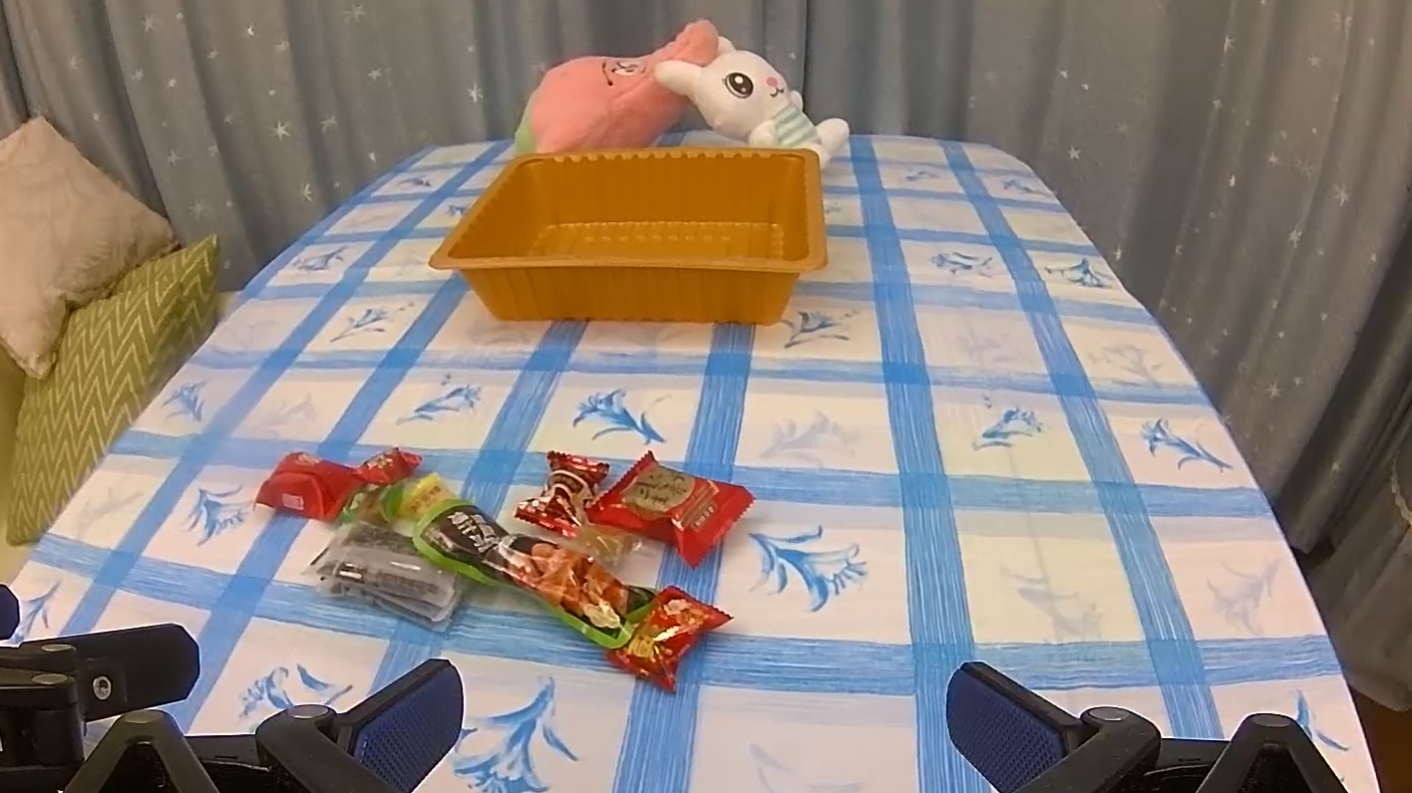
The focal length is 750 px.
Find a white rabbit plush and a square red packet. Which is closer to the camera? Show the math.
White rabbit plush: at (757, 95), depth ≈ 63.7 cm
Square red packet: at (672, 503), depth ≈ 34.1 cm
Comparison: 34.1 < 63.7
Answer: square red packet
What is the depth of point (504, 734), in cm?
28.4
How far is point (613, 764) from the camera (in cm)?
27.3
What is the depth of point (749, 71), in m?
0.64
